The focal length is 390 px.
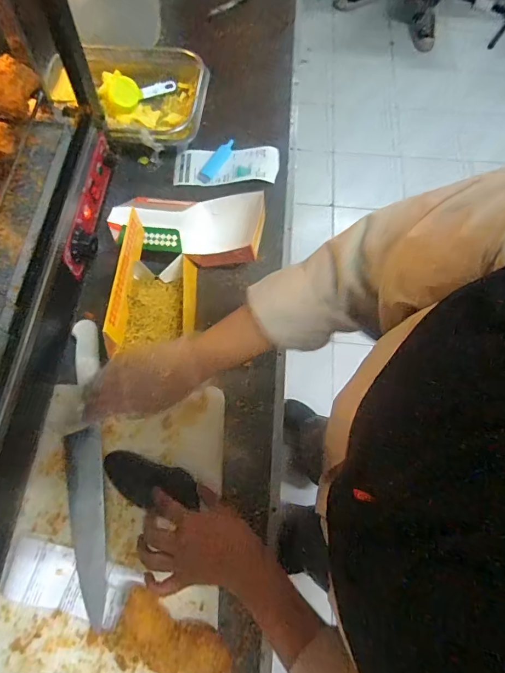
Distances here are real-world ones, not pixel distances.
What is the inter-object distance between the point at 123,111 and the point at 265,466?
0.680 m

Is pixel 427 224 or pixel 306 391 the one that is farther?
pixel 306 391

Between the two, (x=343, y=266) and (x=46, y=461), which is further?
(x=46, y=461)

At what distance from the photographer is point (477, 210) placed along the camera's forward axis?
28.5 cm

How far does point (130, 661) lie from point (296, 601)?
211 mm

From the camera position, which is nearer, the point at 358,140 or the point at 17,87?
the point at 17,87

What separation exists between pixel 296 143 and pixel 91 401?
1.599 metres

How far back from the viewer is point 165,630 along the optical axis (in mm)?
436

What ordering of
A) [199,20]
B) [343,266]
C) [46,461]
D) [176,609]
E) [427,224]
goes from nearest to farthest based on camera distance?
1. [427,224]
2. [343,266]
3. [176,609]
4. [46,461]
5. [199,20]

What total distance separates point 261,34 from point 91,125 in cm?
53.8

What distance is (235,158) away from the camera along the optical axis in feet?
2.255

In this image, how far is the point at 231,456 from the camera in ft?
1.698

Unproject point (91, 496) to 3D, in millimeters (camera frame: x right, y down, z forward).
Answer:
(-203, 198, 490)

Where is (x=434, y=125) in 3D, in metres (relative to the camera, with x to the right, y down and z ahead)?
(0.846, -0.993, 1.834)

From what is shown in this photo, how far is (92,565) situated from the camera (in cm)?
46.9

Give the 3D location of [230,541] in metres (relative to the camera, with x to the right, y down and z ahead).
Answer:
(-0.024, 0.205, 0.408)

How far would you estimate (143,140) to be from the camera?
63.7 centimetres

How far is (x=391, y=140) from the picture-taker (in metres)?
1.775

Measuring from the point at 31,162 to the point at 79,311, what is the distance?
0.730 feet

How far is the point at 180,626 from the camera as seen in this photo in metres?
0.442

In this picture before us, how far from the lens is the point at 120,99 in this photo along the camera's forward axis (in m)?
0.708

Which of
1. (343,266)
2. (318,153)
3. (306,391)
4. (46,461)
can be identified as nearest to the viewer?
(343,266)

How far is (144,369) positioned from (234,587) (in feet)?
0.752
